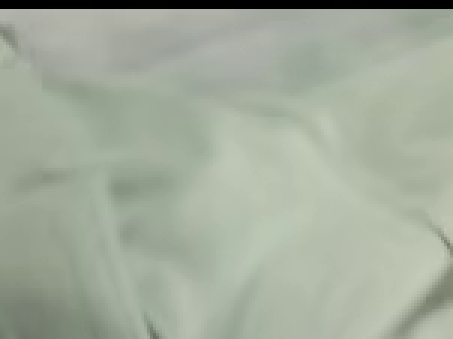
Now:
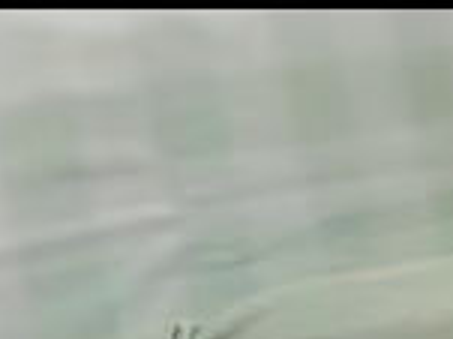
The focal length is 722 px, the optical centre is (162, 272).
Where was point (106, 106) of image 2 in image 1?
out of view
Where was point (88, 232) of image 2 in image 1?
out of view
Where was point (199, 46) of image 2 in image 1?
out of view
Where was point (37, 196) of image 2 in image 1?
out of view
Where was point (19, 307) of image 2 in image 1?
out of view
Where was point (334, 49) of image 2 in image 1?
out of view
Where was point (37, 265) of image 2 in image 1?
out of view
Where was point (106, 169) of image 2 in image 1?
out of view
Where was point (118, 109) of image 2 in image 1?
out of view
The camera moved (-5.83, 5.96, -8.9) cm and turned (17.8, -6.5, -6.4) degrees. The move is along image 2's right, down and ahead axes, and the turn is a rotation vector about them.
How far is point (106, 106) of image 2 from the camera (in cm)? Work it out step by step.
Match in image 1: out of view, so can't triangulate
Depth ≈ 34.5 cm
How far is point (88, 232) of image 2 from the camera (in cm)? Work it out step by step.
Match in image 1: out of view, so can't triangulate
Depth ≈ 33.7 cm
